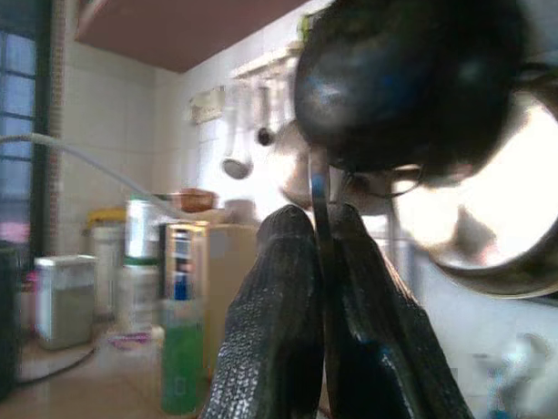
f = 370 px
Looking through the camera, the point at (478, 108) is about 39 centimetres away.
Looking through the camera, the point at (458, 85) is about 38 centimetres away.
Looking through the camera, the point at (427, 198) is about 47 centimetres away.
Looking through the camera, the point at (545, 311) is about 43 centimetres away.
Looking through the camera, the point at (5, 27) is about 107 centimetres away.
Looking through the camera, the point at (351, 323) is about 6 centimetres away.
